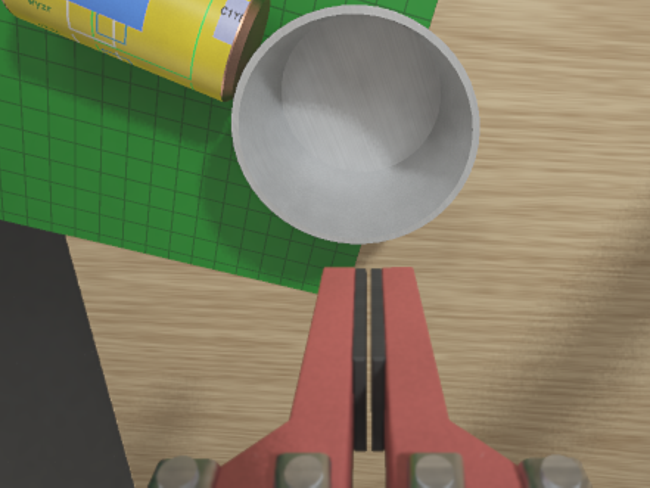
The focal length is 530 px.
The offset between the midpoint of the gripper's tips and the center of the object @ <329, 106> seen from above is 2.4 centimetres.
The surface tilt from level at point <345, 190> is 82 deg.
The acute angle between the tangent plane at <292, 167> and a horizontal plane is 82 deg.
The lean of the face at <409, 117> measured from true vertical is 90 deg.
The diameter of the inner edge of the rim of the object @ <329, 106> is 12.0 centimetres.
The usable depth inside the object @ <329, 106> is 7.3 centimetres.
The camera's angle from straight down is 32 deg.
